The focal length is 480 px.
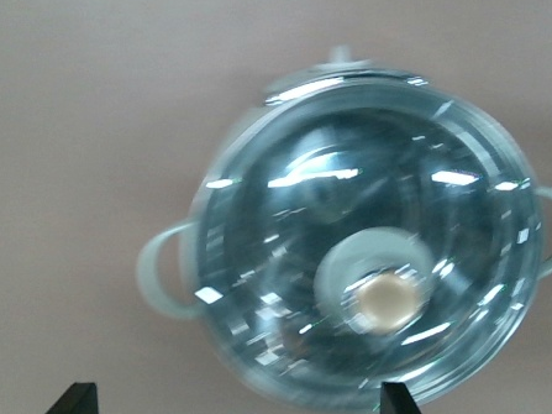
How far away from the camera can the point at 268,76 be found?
41.8 cm

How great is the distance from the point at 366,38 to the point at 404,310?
25.0 cm

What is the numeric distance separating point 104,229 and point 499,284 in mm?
339

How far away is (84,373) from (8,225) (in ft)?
0.55

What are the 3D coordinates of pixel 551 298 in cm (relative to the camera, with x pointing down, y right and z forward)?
(9.2, 27.8, 48.2)

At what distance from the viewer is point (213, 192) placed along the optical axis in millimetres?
312

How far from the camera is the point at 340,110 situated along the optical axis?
31.2 centimetres

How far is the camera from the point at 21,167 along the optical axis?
429 mm

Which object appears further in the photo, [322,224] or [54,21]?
[54,21]

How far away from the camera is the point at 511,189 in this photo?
32.5cm

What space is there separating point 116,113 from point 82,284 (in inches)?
6.70

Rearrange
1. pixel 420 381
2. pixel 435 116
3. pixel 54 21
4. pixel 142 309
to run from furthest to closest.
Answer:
pixel 142 309, pixel 54 21, pixel 420 381, pixel 435 116

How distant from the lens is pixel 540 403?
1.681 ft

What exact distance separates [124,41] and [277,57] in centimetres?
13.1

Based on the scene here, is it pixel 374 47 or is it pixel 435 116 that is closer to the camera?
pixel 435 116

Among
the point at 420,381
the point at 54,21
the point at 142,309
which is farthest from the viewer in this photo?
the point at 142,309

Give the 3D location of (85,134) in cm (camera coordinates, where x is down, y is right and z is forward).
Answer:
(-6.5, -16.9, 42.4)

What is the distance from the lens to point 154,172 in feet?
1.43

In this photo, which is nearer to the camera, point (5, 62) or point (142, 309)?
point (5, 62)

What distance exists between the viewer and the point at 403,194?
14.24 inches

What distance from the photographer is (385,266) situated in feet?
0.88

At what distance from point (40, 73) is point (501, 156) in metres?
0.38

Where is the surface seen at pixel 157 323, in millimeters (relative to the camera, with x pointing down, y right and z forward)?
(116, -118, 473)
